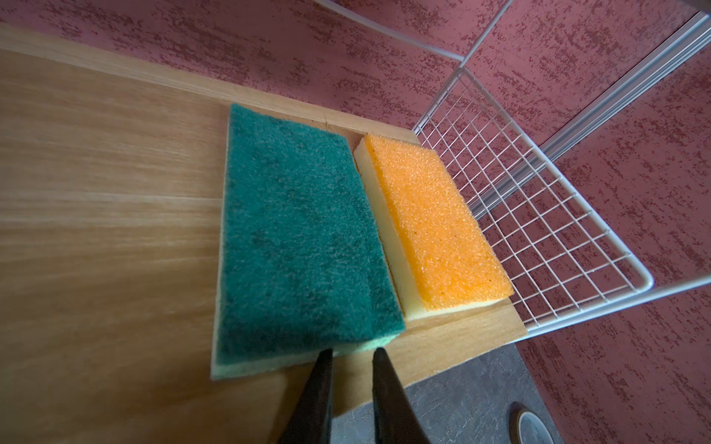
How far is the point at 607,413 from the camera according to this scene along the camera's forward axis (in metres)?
0.46

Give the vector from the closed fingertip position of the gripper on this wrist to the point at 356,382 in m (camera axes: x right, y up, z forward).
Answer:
(0.002, -0.011, 0.008)

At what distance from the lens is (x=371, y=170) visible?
16.3 cm

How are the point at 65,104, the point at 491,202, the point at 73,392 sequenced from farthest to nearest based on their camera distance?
1. the point at 491,202
2. the point at 65,104
3. the point at 73,392

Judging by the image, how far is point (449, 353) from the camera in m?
0.13

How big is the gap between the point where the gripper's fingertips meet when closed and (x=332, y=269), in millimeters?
34

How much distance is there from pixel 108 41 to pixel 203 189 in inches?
10.11

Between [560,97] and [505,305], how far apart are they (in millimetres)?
479

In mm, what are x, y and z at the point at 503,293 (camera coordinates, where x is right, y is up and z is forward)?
(87, -40, 144)

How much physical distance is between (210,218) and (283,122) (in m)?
0.06

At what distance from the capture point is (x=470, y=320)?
149mm

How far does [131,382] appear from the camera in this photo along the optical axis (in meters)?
0.08

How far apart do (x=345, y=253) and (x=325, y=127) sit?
0.12 meters

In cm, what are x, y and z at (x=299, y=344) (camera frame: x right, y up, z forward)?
(-1.7, -3.8, 8.2)

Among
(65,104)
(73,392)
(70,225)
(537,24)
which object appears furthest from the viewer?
(537,24)

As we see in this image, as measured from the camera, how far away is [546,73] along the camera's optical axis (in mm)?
402

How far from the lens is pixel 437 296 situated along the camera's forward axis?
120 millimetres

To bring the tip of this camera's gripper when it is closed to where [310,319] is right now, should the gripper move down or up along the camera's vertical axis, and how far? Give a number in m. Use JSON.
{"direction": "up", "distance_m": 0.018}

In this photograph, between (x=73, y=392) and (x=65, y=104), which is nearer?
(x=73, y=392)

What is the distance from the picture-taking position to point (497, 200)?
64.0cm

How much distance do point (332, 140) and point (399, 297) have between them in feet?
0.30

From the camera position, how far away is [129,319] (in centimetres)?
8.4

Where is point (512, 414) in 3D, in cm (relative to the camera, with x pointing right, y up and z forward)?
(27.8, -31.7, 43.4)

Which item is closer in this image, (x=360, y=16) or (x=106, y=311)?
(x=106, y=311)

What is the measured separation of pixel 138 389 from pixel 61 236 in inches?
2.29

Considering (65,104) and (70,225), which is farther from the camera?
(65,104)

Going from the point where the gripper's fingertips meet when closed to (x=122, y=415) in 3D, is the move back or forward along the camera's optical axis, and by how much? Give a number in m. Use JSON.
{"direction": "back", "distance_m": 0.023}
